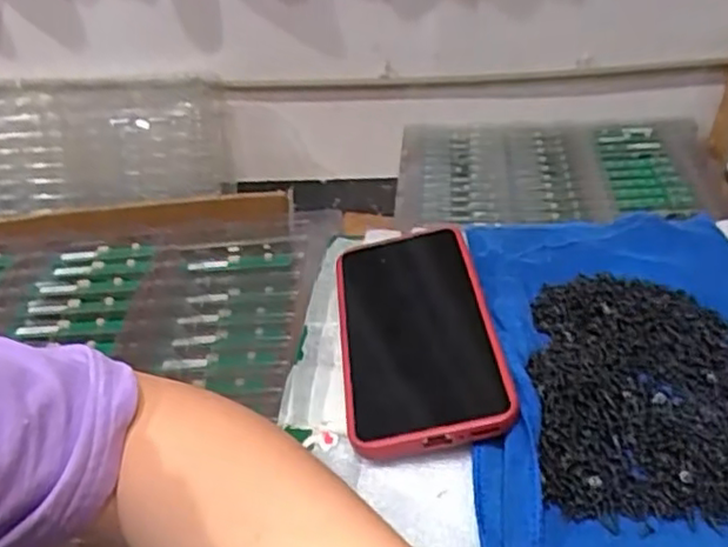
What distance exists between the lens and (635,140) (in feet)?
5.277

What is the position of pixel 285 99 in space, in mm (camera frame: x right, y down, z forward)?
(-177, -389, 1627)

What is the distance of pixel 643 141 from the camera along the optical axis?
5.229 feet

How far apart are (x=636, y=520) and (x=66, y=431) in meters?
0.229

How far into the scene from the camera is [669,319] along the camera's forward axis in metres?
0.376

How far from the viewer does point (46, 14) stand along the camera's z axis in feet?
5.105

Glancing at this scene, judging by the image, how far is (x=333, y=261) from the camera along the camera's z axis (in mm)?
458

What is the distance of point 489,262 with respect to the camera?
17.17 inches

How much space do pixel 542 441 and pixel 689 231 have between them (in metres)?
0.183

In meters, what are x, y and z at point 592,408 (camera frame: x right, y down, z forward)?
(0.103, 0.061, 0.333)

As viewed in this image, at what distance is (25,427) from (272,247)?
0.633 metres

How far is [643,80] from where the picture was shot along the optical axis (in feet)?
5.199

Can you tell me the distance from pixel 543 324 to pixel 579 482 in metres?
0.099

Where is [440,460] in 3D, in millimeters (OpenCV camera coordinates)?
(35, 86, 335)

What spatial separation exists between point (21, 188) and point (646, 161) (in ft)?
4.612

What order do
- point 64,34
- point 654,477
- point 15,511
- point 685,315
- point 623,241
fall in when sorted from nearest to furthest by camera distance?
point 15,511, point 654,477, point 685,315, point 623,241, point 64,34

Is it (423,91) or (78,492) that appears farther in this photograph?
(423,91)

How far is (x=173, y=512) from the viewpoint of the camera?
270 millimetres

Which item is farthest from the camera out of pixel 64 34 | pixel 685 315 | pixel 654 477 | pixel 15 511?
pixel 64 34

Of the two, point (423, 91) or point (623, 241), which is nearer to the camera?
point (623, 241)

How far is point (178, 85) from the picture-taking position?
1657mm

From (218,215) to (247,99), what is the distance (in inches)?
27.89

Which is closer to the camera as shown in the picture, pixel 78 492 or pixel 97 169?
pixel 78 492
